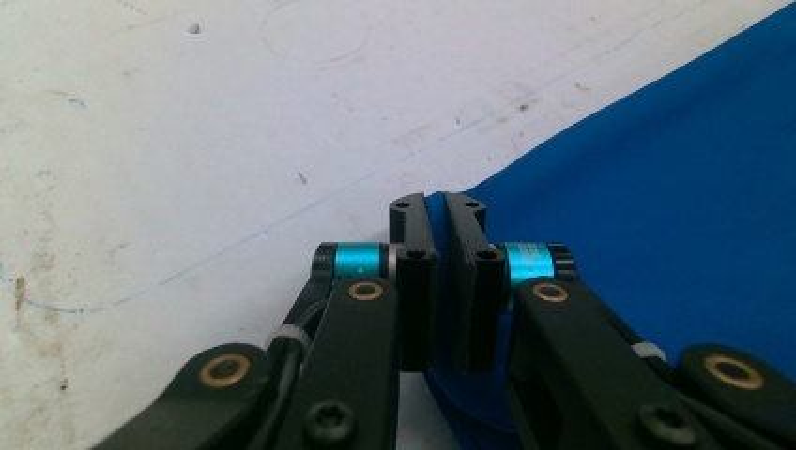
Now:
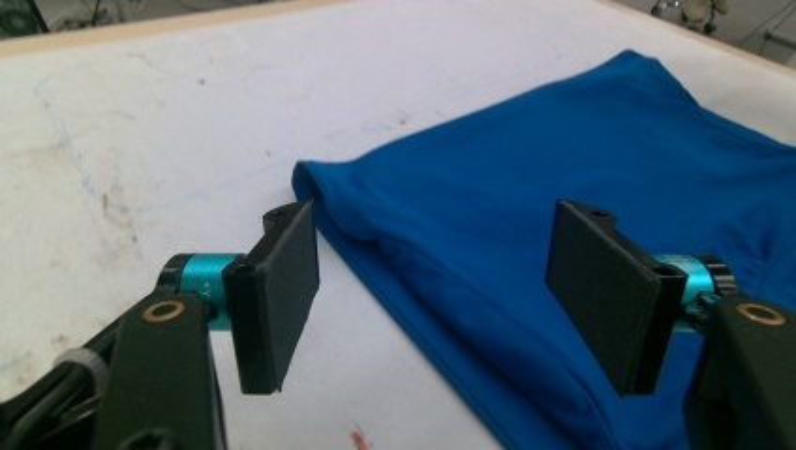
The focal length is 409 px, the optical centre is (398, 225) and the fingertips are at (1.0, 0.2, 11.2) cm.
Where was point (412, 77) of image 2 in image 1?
[528, 16]
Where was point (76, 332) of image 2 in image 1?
out of view
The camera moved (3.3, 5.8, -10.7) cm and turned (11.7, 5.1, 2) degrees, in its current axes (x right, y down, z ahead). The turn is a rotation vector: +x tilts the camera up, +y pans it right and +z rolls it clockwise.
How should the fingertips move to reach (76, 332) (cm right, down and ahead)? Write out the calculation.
In image 1: out of view, so can't triangulate
Depth by eye ≈ 15.8 cm
Right of the camera ≈ -12.6 cm
Down from the camera ≈ 4.2 cm
Offset = (right, down, depth) - fingertips = (-12.6, 4.2, 15.8) - (1.0, 0.2, 11.2) = (-13.6, 4.0, 4.6) cm
Is that point where the fingertips would close? no
